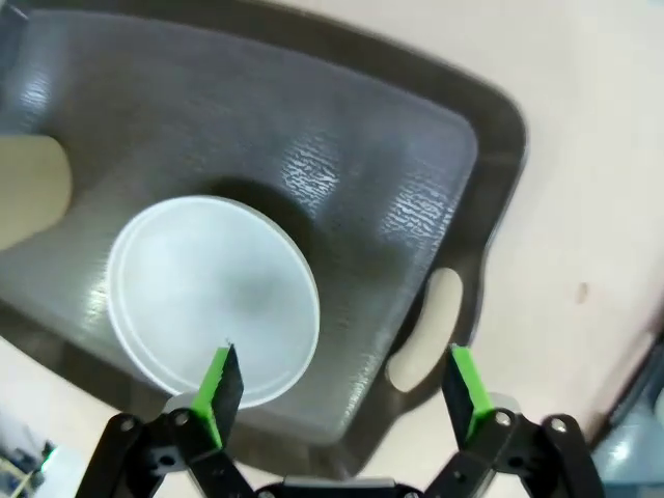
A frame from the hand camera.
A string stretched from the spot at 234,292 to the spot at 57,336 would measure 0.195 m.
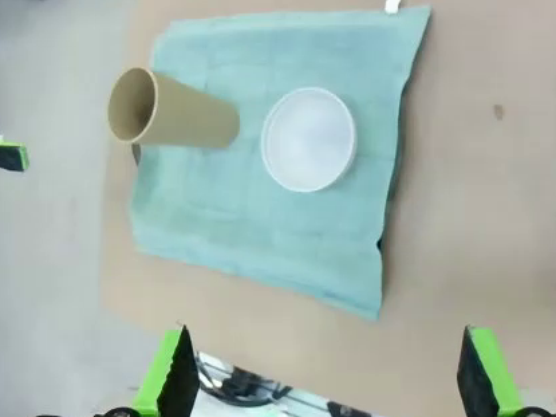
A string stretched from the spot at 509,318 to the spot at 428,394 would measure 0.119 m.
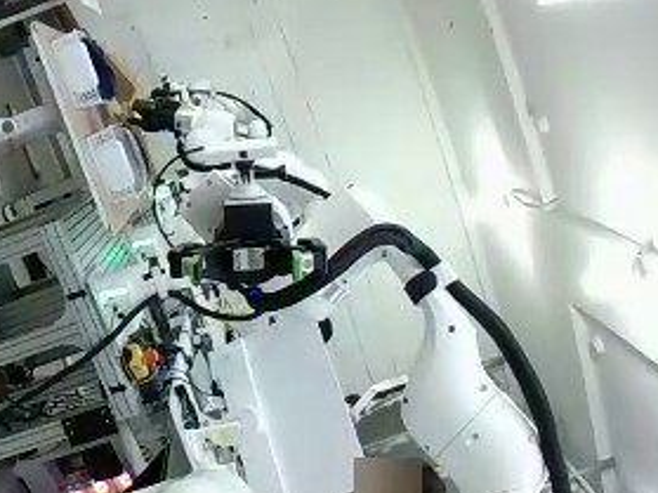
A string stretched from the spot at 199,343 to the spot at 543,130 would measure 2.157 m.
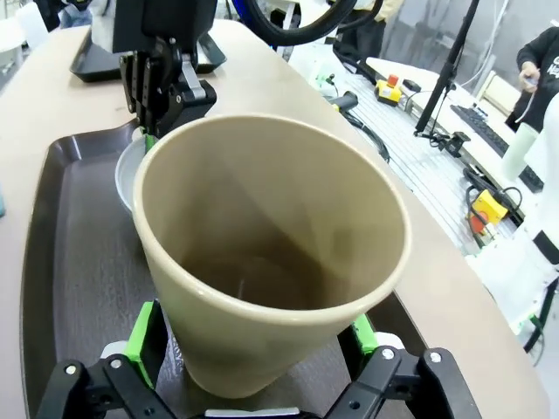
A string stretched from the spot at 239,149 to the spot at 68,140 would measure 0.289 m.
